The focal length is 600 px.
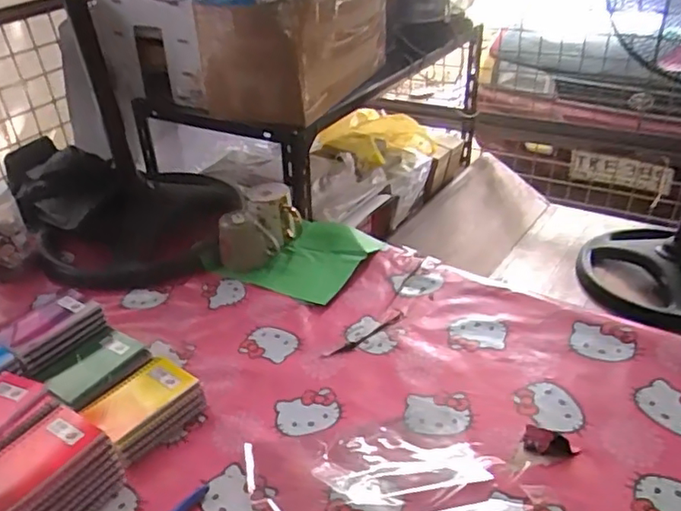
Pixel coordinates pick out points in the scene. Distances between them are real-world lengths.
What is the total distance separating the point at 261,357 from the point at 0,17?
0.807 m

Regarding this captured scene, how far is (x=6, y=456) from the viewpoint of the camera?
0.609 metres

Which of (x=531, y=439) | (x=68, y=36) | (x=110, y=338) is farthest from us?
(x=68, y=36)

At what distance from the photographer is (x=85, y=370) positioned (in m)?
0.867

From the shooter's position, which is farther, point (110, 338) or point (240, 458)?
point (110, 338)

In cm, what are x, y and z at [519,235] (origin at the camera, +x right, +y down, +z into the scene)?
(46.8, -5.0, 163.1)

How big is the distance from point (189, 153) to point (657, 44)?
1.220m

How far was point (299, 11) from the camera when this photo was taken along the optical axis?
1.056 metres

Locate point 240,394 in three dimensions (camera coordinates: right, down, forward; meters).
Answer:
(-0.131, 0.183, 0.770)

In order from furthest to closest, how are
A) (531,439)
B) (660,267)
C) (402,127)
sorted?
(402,127), (660,267), (531,439)

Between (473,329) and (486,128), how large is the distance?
3.709 feet

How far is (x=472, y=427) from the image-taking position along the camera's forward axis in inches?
27.92

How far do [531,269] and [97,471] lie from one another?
1.209 metres

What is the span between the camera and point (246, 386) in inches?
30.77

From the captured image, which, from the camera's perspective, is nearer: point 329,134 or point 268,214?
point 268,214

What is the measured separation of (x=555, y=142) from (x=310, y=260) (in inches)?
41.90

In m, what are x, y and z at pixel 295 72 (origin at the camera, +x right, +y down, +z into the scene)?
(-0.076, -0.302, 1.011)

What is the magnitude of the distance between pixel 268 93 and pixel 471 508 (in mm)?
758

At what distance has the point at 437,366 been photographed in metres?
0.798

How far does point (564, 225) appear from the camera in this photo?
66.65 inches

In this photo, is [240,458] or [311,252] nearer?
[240,458]

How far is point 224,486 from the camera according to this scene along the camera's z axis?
65.1 cm

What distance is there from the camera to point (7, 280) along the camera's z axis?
3.333 feet
